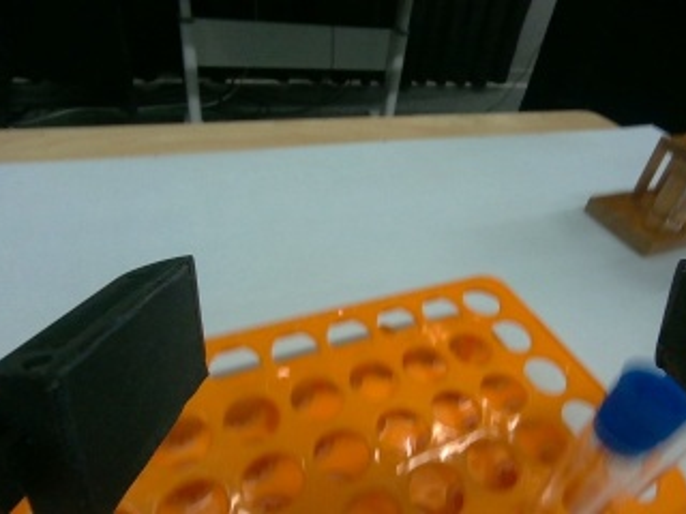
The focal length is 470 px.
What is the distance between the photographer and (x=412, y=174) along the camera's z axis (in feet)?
1.321

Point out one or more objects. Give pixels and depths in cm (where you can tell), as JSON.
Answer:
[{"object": "blue-capped tube", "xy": [633, 429]}, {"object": "orange rack", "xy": [393, 384], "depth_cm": 17.3}]

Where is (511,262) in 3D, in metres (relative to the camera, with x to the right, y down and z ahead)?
(0.119, 0.004, 0.319)

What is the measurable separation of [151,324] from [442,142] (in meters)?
0.426

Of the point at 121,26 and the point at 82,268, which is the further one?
the point at 121,26

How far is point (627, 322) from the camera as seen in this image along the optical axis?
0.282 meters

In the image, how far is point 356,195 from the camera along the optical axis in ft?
1.192

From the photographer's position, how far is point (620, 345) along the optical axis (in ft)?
0.869

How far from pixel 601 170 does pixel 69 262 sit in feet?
1.532

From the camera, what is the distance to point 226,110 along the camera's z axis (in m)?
1.914

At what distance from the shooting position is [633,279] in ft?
1.042

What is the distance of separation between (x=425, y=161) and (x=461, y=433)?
0.308 metres

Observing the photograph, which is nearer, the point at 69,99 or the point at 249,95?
the point at 69,99

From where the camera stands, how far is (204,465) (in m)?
0.143

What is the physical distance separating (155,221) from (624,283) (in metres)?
0.324

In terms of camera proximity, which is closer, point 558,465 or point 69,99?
point 558,465

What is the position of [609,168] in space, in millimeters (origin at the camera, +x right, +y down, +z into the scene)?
(280, -94, 463)

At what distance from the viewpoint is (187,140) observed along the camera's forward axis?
44.4 centimetres
